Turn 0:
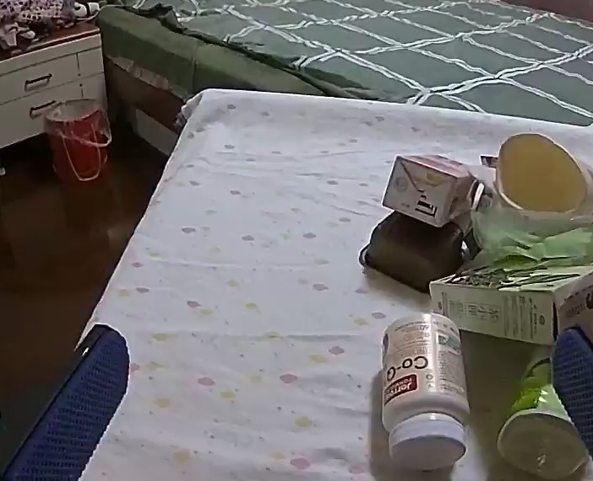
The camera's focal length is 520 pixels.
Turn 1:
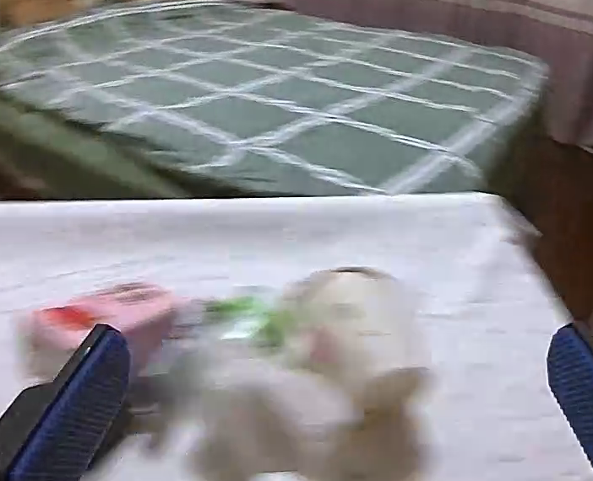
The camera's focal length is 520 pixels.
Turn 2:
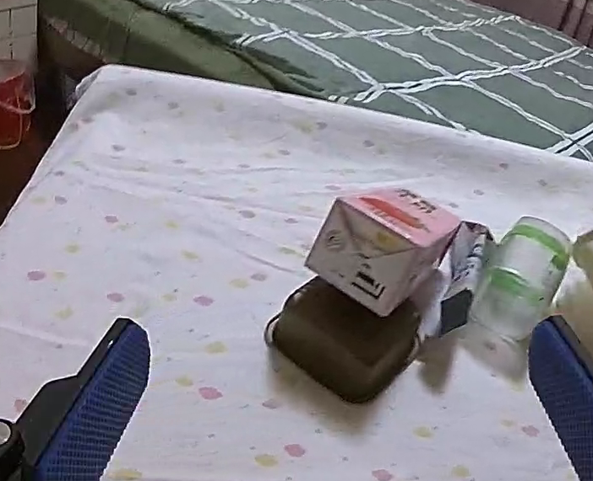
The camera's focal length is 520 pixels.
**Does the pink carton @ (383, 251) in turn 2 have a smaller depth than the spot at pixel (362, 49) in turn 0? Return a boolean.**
true

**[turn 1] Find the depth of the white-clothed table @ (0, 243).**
approx. 46.2 centimeters

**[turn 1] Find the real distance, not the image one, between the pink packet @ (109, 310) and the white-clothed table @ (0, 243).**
approx. 22.2 centimeters

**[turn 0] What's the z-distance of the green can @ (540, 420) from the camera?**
approx. 22.5 centimeters

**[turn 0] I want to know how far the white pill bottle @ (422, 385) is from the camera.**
approx. 25.5 centimeters

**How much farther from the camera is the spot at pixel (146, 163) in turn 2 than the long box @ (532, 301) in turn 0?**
12.4 centimeters

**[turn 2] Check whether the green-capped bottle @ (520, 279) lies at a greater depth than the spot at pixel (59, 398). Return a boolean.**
true

